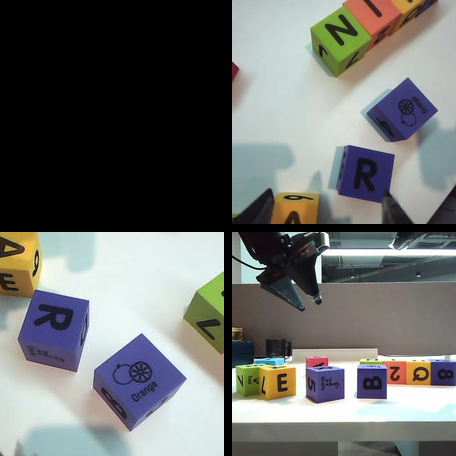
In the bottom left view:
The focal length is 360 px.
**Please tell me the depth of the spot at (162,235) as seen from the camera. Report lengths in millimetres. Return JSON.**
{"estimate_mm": 410}

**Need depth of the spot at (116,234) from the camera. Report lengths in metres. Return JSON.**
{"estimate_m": 0.409}

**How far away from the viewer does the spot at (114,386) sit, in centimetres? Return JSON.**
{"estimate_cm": 29.1}

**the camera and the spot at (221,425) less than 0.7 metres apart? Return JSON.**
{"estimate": true}

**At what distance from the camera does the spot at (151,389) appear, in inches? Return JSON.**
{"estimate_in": 11.5}

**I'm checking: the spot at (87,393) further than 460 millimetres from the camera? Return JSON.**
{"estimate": false}

